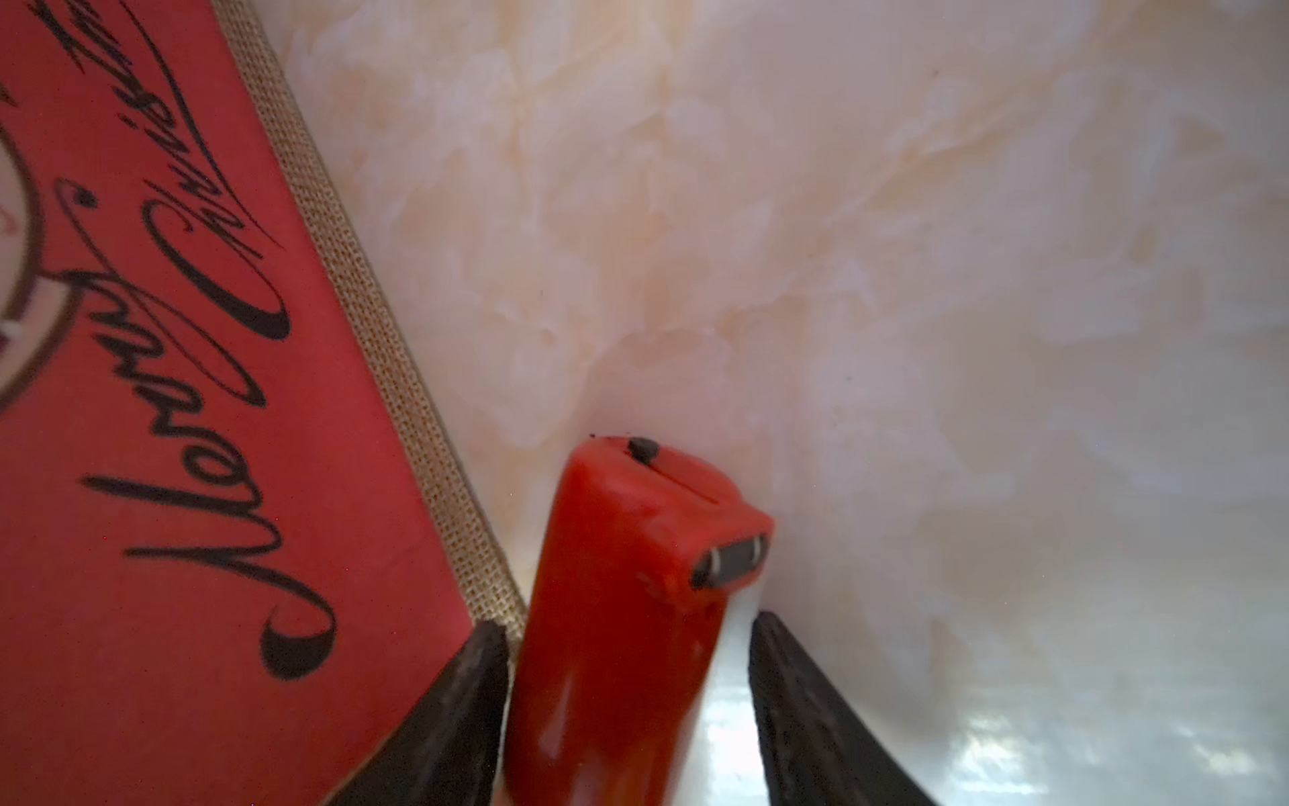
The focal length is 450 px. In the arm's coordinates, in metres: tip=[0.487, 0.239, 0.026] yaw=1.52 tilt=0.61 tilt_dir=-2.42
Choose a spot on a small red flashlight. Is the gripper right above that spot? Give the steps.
Small red flashlight: at (627, 594)
Going straight down, the gripper lands at: (631, 645)
Offset right in the picture ≈ 0.009 m
Offset up in the picture ≈ 0.020 m
Picture right, in the arm's axes = (cos(yaw), sin(yaw)) = (cos(1.52), sin(1.52)) = (0.051, 0.999)
Picture up, in the arm's axes = (-sin(yaw), cos(yaw)) = (-0.999, 0.051)
Move = offset right * picture right + offset up * picture up = 0.009 * (0.051, 0.999) + 0.020 * (-0.999, 0.051) = (-0.020, 0.010) m
Target = tip + move = (0.487, 0.239) + (-0.020, 0.010) = (0.467, 0.249) m
Length of the move = sqrt((-0.020)^2 + 0.010^2) = 0.022 m
Lined up (within 0.02 m)? 0.022 >= 0.02, so no
